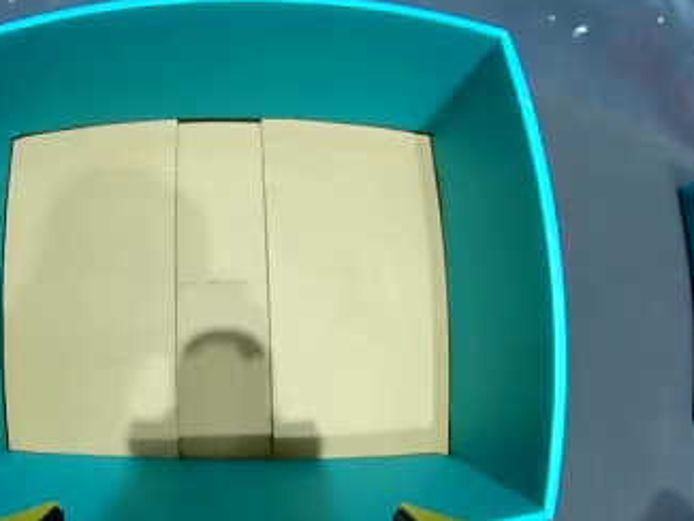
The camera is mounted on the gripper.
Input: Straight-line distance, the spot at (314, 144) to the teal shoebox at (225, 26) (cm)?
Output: About 13.4 centimetres.
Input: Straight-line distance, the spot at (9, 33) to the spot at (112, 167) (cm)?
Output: About 14.4 centimetres.
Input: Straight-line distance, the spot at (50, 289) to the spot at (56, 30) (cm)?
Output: About 19.4 centimetres.
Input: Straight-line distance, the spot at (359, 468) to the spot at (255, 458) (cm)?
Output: About 7.8 centimetres.
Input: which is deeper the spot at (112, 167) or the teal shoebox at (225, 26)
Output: the spot at (112, 167)
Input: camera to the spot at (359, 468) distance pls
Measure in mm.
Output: About 292 millimetres from the camera.
